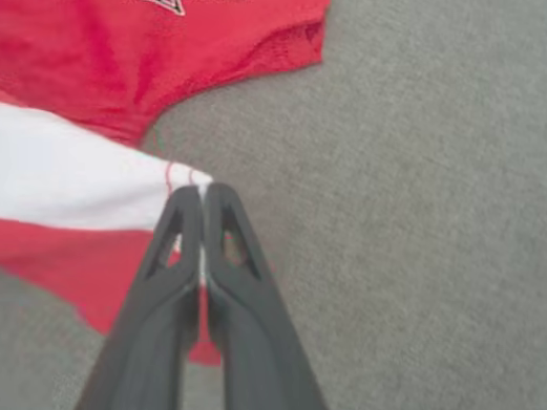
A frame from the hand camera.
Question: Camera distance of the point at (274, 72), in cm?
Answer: 25.6 cm

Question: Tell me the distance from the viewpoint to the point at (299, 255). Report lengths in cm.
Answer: 23.3 cm

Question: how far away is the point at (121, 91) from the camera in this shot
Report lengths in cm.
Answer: 24.6 cm

